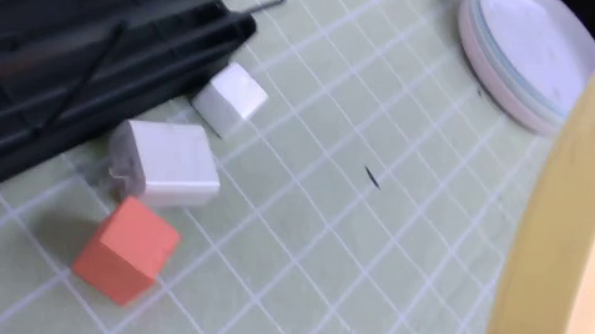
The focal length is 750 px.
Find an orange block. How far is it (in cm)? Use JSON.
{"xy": [126, 251], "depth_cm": 36.8}
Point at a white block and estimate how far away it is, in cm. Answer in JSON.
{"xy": [166, 161], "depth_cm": 41.5}
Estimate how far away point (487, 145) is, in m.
0.659
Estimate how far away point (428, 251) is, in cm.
54.9
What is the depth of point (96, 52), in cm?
44.4
